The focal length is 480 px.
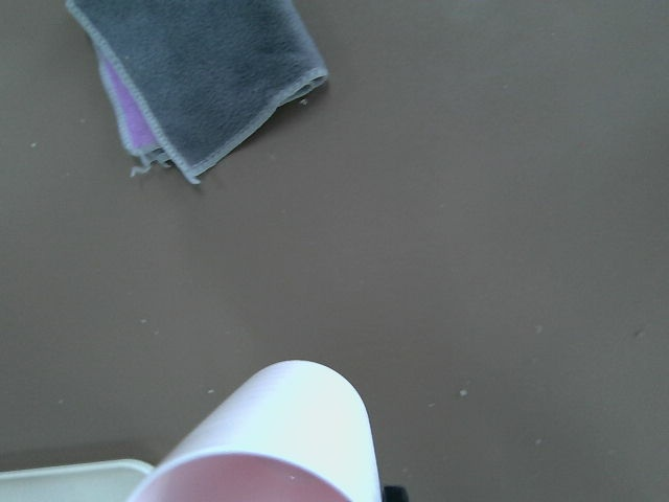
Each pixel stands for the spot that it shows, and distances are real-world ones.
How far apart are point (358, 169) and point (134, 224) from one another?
147 mm

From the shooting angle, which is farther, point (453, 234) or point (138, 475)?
point (138, 475)

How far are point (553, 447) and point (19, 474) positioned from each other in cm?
34.4

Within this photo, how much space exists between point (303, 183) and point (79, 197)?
15.1 centimetres

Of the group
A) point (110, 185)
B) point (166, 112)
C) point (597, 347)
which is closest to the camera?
point (597, 347)

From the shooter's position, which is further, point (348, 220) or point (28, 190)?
point (28, 190)

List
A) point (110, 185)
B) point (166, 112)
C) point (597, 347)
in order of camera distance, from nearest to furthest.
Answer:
point (597, 347) < point (166, 112) < point (110, 185)

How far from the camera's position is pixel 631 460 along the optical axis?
0.252 meters

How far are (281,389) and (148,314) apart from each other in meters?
0.164

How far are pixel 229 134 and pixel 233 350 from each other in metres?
0.131

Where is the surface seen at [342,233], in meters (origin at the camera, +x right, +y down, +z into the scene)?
(0.004, -0.009, 0.279)

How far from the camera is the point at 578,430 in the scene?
257 millimetres

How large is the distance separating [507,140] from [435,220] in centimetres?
5.6

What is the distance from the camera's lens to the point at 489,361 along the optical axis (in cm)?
26.5

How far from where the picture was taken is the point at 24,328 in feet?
1.078

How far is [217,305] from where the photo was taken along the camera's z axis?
29.8 centimetres

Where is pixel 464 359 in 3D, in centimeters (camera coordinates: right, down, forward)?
(7.1, 6.1, 26.8)

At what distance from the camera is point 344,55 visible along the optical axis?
274 millimetres

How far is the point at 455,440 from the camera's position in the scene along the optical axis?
271mm

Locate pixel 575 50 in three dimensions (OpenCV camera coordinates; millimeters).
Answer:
(124, -103, 249)

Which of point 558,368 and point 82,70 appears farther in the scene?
point 82,70

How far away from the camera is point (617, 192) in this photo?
0.814ft

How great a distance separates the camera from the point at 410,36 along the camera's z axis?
0.873 feet
